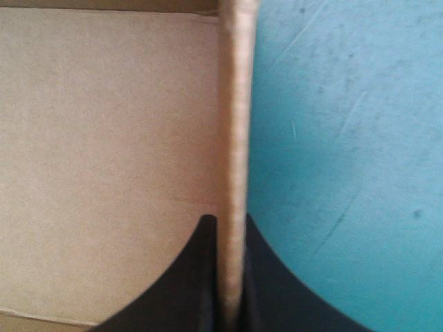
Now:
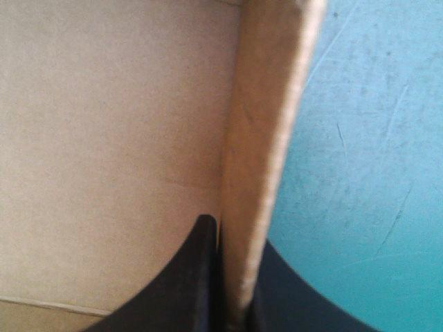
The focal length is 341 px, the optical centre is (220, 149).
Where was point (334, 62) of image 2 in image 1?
[295, 57]
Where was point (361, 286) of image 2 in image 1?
hidden
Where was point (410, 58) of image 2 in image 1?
[372, 64]
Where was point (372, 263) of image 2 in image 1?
[308, 260]
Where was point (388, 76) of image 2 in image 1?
[347, 79]
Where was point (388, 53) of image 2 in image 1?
[351, 55]
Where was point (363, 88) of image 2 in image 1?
[321, 88]
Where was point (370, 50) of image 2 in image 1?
[332, 50]
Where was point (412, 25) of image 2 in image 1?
[379, 30]
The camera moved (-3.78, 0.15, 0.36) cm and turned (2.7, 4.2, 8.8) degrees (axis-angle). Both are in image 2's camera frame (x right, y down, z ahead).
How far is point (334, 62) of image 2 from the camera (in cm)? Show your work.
In image 1: (295, 57)
Lens distortion: small
Corrected for the turn = (295, 57) rotated by (-2.7, -4.2, -8.8) degrees = (255, 67)
Disparity in x = 255 - 334 = -79 px
Pixels from centre = 255 - 220 = 35 px
Depth = (focal length * move right - pixels from centre * move ahead) / disparity = (341 * (-3.78) - 35 * 0.36) / (-79) = (-1288.98 - 12.6) / (-79) = -1301.58 / (-79) = 16.5 cm
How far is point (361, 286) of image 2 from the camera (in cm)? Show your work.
In image 1: hidden, so can't triangulate
Estimated depth ~ 19.1 cm
